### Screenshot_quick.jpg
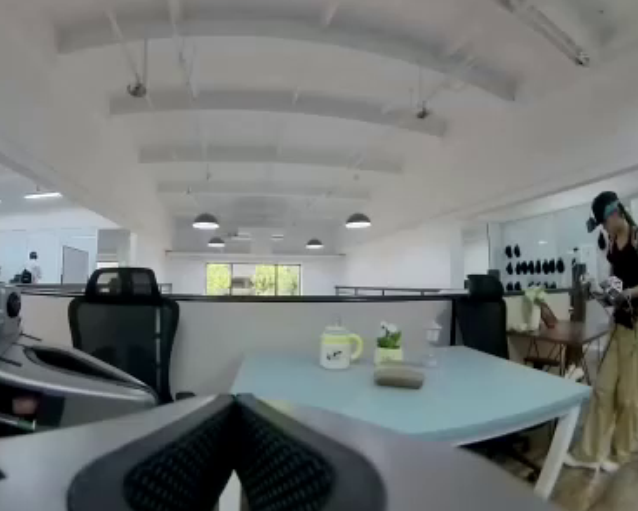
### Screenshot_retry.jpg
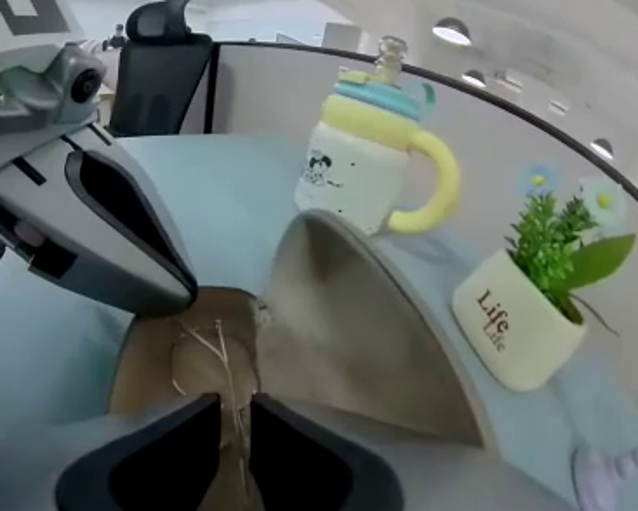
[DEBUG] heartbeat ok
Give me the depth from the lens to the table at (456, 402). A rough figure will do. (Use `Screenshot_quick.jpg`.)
~0.7 meters.
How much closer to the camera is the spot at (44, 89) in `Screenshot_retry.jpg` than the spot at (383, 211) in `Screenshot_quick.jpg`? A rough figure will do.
6.0 meters.
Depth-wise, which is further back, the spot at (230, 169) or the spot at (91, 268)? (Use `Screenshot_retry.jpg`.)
The spot at (230, 169).
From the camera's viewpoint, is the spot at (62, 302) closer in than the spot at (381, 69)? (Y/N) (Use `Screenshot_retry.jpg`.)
Y.
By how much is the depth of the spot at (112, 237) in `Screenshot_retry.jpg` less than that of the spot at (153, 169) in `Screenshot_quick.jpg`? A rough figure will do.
4.1 meters.
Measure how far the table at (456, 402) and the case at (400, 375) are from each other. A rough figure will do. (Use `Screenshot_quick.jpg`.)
~0.2 meters.
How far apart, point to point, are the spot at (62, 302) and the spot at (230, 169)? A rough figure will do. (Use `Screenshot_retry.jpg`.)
~0.3 meters.
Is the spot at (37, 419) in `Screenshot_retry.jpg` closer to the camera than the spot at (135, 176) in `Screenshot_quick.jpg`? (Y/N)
Y.
